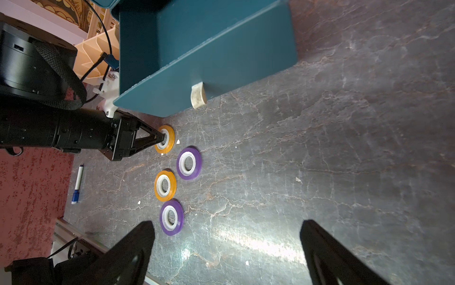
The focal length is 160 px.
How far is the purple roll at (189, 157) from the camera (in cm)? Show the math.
True span ≈ 5.5 cm
Edges: (189, 146), (189, 179)
Span in pixels = 179 - 146 = 33 px
Distance from the camera = focal length * true span / span in pixels = 160 * 5.5 / 33 = 26.7 cm
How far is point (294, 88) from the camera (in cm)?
21.6
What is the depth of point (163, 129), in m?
0.331
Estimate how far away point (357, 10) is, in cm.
19.1
